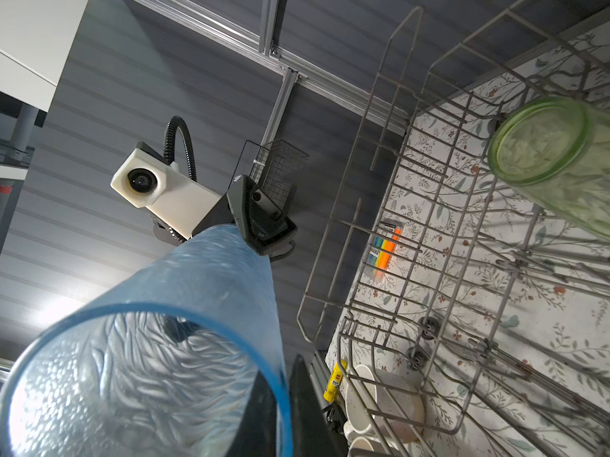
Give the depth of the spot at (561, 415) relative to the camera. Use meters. 0.284 m
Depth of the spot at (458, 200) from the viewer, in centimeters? 50.3 cm
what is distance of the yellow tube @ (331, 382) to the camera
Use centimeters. 64.9 cm
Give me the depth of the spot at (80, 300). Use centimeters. 66.7 cm
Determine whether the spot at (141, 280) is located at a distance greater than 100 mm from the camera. No
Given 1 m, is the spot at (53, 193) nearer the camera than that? Yes
